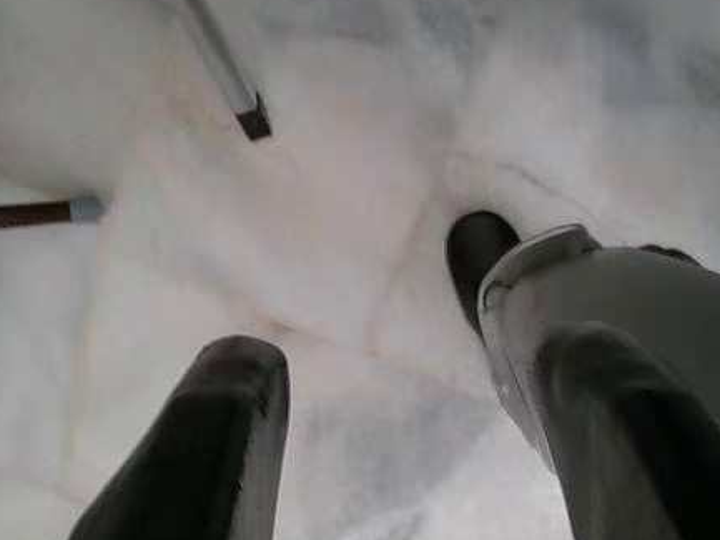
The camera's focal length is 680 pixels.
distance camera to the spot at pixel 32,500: 69.0 centimetres
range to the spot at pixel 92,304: 65.3 centimetres
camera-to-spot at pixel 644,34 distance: 58.5 centimetres
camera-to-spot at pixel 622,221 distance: 60.0 centimetres
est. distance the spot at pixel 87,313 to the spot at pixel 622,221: 50.5 centimetres
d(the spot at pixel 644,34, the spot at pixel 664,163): 11.0 centimetres
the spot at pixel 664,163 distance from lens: 59.2 centimetres
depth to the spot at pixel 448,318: 62.1 centimetres
